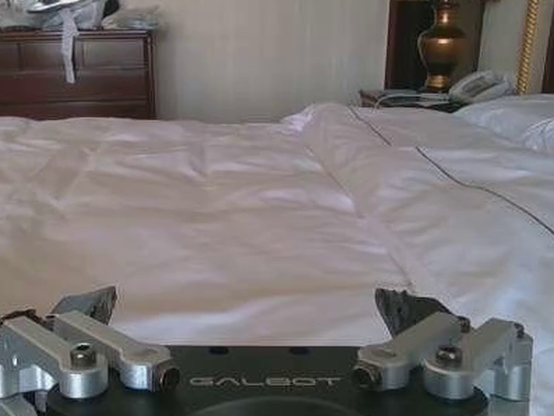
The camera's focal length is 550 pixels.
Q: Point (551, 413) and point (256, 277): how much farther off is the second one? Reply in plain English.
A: Estimated 25 cm.
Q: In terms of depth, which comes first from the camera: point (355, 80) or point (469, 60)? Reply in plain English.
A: Point (469, 60).
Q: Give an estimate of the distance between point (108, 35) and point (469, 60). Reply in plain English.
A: Looks like 194 cm.
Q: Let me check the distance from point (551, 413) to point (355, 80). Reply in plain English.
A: roughly 356 cm
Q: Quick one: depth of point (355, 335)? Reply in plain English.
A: I'd estimate 59 cm.
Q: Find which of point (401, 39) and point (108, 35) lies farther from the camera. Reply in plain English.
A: Point (401, 39) is further away.
